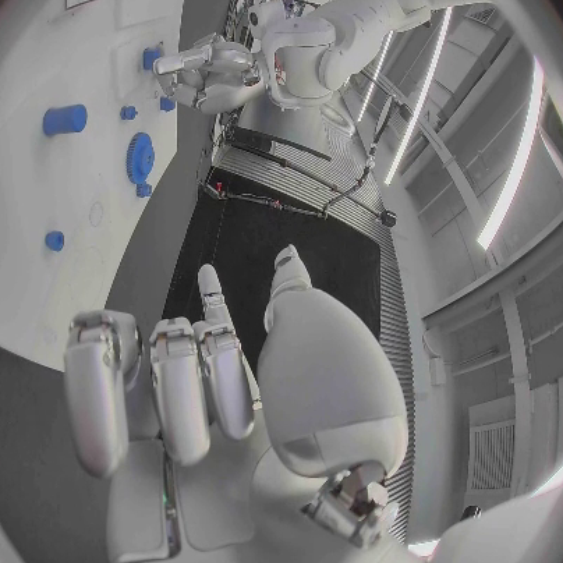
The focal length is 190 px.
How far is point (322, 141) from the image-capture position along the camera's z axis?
0.677 m

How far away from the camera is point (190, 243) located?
0.845 metres

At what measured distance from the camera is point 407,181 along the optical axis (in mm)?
2286

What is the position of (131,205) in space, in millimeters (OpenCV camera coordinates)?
(-228, -99, 225)

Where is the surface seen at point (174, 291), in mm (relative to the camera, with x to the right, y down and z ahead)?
(-491, 34, 778)

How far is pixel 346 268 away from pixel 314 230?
0.262 m

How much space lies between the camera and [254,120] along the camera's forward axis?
0.602 metres

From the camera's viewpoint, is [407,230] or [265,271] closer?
[265,271]

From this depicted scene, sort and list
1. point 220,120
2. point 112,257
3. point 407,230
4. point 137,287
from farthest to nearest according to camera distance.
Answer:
point 407,230, point 220,120, point 137,287, point 112,257

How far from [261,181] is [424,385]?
185.8cm

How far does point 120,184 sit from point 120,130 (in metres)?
0.059

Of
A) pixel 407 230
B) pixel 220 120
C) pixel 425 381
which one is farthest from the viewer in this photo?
pixel 407 230

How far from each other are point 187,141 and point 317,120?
1.963 feet

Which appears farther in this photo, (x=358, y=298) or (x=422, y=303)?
(x=422, y=303)

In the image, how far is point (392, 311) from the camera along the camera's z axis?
119.8 cm

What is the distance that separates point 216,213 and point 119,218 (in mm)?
773

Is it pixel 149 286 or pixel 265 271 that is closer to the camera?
pixel 149 286

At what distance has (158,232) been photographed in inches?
14.44

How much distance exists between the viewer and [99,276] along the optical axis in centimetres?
17.5

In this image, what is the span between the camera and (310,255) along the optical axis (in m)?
1.027

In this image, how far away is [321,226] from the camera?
1.118 m

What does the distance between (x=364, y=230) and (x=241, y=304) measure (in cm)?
99.6

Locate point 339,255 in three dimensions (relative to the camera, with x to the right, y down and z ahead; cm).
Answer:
(34.7, -12.6, 110.0)
